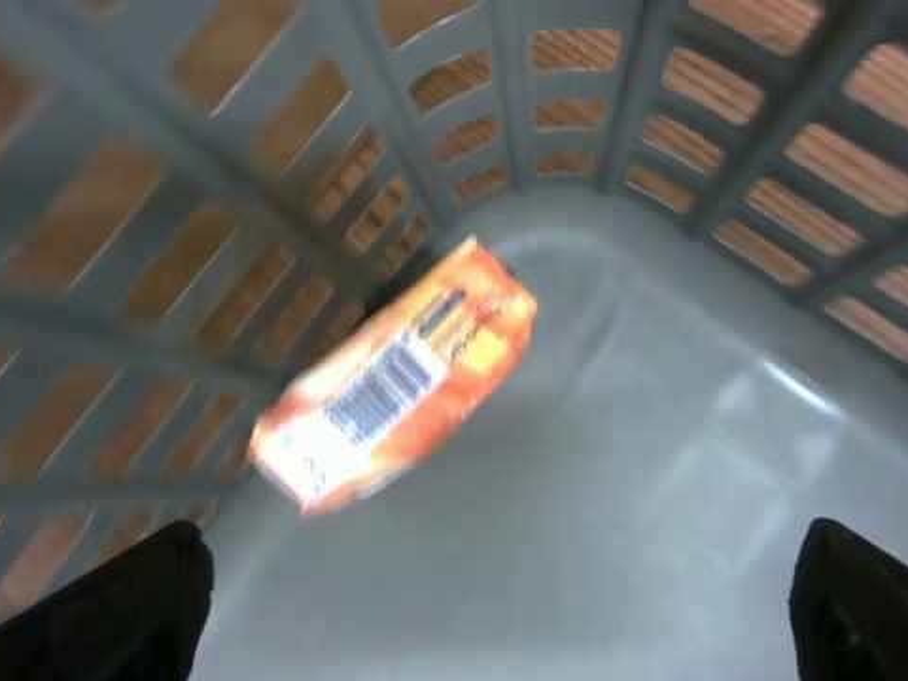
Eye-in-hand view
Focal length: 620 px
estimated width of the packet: 0.034 metres.
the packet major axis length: 0.078 metres.
